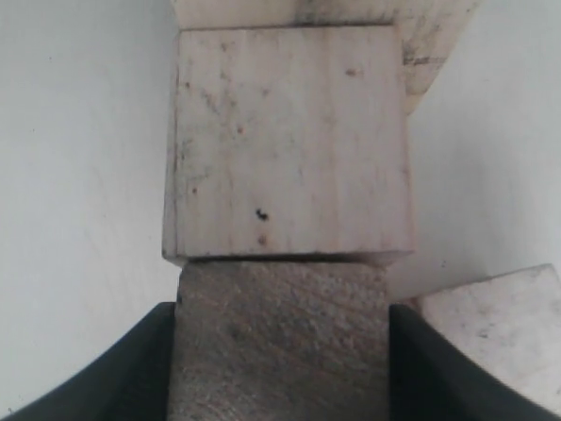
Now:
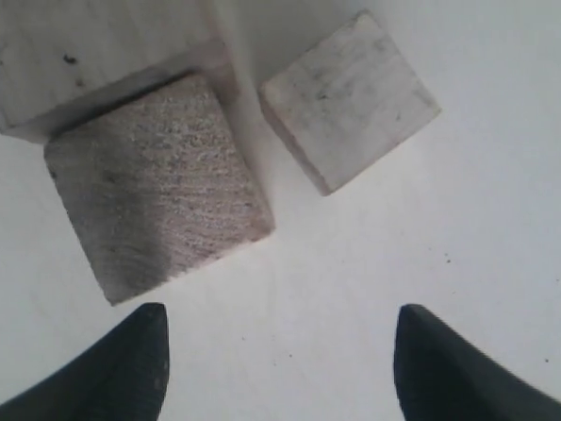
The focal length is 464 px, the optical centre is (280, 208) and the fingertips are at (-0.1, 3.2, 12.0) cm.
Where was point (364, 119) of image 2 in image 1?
[522, 377]
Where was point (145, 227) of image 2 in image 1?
[245, 412]
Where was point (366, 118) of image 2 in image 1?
[524, 377]
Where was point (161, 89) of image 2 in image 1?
[333, 264]
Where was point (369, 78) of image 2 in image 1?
[538, 336]
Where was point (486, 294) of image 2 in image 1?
out of view
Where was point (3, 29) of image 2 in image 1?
[210, 161]
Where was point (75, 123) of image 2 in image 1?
[229, 258]
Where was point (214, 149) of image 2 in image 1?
[364, 361]
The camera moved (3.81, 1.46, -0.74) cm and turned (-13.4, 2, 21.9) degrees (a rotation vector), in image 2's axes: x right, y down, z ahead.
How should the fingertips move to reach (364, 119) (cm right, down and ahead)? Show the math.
Match in image 1: (522, 377)
Lens distortion: small
With the camera's turn undone = (522, 377) rotated by (13.4, -2, -21.9) degrees = (518, 170)
Disparity in x = 518 - 364 = 154 px
Pixels from centre = 518 - 280 = 238 px
Depth = (focal length × move right - pixels from centre × move ahead) / disparity = (464 × 3.81 - 238 × (-0.74)) / 154 = (1767.84 - (-176.12)) / 154 = 1943.96 / 154 = 12.6 cm
Right of the camera = (x - centre x) × depth / focal length = (364 - 280) × 12.6 / 464 = 2.3 cm
Down from the camera = (y - centre y) × depth / focal length = (119 - 208) × 12.6 / 464 = -2.4 cm
Offset = (right, down, depth) - fingertips = (2.3, -2.4, 12.6) - (-0.1, 3.2, 12.0) = (2.4, -5.6, 0.6) cm
Between the fingers? no
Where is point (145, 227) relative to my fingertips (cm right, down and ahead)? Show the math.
Match in image 1: (245, 412)
Lens distortion: small
With the camera's turn undone = (245, 412) rotated by (13.4, -2, -21.9) degrees = (286, 296)
Disparity in x = 286 - 145 = 141 px
Pixels from centre = 286 - 280 = 6 px
Depth = (focal length × move right - pixels from centre × move ahead) / disparity = (464 × 3.81 - 6 × (-0.74)) / 141 = (1767.84 - (-4.44)) / 141 = 1772.28 / 141 = 12.6 cm
Right of the camera = (x - centre x) × depth / focal length = (145 - 280) × 12.6 / 464 = -3.7 cm
Down from the camera = (y - centre y) × depth / focal length = (227 - 208) × 12.6 / 464 = 0.5 cm
Offset = (right, down, depth) - fingertips = (-3.7, 0.5, 12.6) - (-0.1, 3.2, 12.0) = (-3.6, -2.7, 0.6) cm
Between the fingers? no
